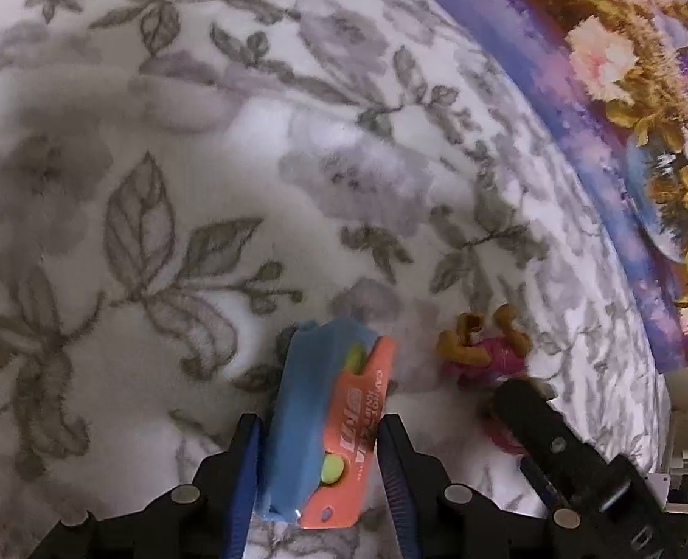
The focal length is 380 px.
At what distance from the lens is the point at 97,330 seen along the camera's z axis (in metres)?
0.098

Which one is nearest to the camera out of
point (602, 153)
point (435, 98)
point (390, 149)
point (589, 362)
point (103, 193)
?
point (103, 193)

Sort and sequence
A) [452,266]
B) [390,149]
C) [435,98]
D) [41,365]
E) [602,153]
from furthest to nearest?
[602,153] > [435,98] > [452,266] > [390,149] > [41,365]

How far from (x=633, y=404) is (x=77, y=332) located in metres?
0.494

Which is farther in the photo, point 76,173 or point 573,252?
point 573,252

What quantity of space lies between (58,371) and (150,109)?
0.322 feet

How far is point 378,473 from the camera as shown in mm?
138

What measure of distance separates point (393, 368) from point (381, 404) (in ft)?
0.114

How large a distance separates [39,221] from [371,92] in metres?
0.168

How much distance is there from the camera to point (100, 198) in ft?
0.349

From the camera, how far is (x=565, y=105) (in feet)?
0.937

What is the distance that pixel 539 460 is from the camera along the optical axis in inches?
4.29

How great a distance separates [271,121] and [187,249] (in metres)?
0.060

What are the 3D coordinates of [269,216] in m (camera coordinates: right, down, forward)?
(-0.028, -0.024, 0.138)

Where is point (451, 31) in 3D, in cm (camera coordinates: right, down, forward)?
(9.5, -21.6, 26.2)

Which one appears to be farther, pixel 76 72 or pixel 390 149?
pixel 390 149

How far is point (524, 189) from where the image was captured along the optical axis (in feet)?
0.800

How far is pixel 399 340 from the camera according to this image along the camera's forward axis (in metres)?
0.157

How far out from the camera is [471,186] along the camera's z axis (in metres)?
0.189

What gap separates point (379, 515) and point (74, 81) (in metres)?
0.218

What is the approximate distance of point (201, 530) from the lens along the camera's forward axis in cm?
5.9

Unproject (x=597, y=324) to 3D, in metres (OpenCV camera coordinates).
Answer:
(0.225, 0.031, 0.274)

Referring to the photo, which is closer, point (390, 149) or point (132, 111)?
point (132, 111)
